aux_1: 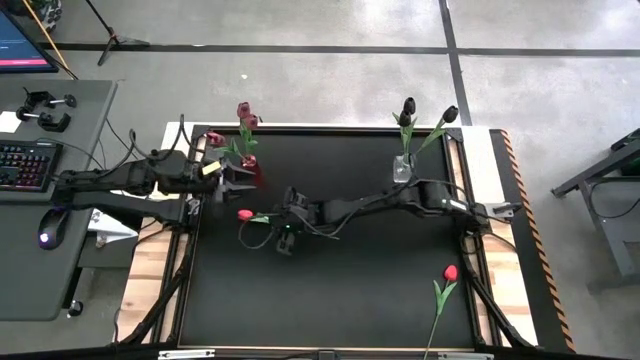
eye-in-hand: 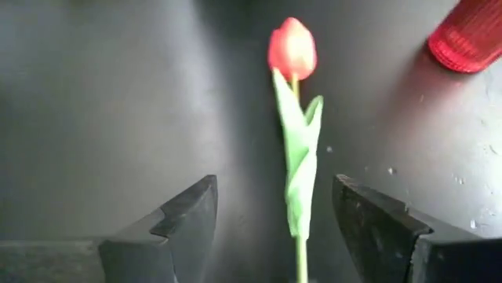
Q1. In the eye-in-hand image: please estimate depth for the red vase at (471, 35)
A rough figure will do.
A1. Approximately 0.19 m

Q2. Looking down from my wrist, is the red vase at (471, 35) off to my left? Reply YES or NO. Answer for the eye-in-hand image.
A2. NO

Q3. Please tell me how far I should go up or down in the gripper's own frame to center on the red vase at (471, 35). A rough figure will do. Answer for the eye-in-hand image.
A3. 0.06 m up

